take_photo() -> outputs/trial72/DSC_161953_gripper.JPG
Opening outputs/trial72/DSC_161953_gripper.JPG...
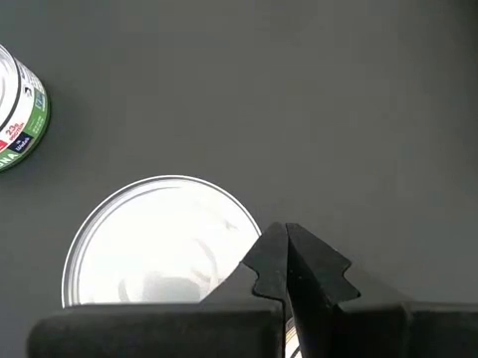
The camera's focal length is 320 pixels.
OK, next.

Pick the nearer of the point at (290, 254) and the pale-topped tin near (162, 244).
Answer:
The point at (290, 254)
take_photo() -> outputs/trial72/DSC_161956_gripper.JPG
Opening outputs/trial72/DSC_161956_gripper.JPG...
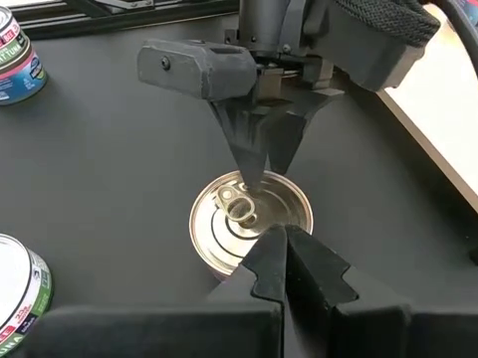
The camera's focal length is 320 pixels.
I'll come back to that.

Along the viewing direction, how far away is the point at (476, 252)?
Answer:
235 mm
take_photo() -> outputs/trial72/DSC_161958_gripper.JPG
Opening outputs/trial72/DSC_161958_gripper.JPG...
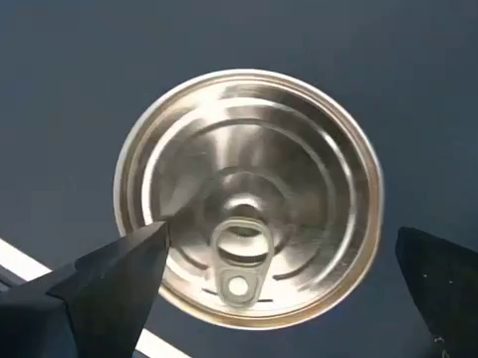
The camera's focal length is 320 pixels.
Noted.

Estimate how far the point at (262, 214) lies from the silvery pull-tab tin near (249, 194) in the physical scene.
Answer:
8 mm
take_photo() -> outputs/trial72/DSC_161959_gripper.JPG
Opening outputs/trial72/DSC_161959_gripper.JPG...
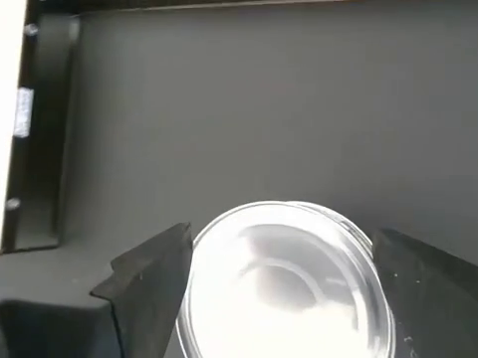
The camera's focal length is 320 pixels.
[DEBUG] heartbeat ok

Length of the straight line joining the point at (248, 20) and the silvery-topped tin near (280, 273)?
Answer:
167 mm
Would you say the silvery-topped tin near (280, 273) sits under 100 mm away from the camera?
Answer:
No
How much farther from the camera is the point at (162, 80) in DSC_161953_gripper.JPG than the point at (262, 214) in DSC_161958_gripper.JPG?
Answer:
129 mm
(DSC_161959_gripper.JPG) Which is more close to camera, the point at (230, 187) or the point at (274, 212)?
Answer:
The point at (274, 212)
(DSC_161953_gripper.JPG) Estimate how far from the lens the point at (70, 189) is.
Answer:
215 mm
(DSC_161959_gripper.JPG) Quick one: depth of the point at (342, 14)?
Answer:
192 mm
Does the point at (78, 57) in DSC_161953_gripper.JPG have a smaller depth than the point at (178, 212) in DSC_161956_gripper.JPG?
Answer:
Yes
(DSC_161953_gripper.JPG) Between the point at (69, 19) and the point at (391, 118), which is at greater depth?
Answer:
The point at (69, 19)
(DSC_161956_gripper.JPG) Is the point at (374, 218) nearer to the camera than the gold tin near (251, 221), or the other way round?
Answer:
The gold tin near (251, 221)
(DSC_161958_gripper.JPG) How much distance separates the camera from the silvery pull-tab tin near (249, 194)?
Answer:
103 mm
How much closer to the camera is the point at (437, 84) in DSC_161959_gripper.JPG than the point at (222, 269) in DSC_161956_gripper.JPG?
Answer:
39 mm
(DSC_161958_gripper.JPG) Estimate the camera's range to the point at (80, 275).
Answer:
68 mm
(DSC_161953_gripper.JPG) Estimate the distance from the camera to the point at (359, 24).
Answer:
235 mm
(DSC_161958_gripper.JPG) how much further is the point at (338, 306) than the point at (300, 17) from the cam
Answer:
29 mm
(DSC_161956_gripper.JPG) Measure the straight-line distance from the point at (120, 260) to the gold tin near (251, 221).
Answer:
116 mm
